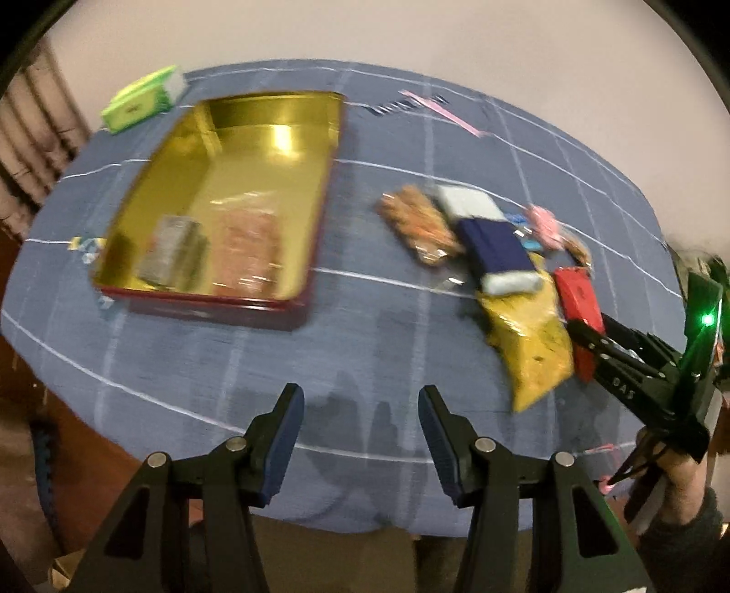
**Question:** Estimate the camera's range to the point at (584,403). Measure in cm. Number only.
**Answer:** 19.0

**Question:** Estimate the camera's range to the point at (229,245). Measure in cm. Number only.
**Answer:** 18.4

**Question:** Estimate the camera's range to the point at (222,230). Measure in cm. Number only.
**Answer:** 21.2

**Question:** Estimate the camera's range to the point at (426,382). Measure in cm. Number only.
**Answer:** 18.8

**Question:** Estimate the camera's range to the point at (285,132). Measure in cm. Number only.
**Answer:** 25.7

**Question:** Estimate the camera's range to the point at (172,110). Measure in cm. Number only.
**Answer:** 27.4

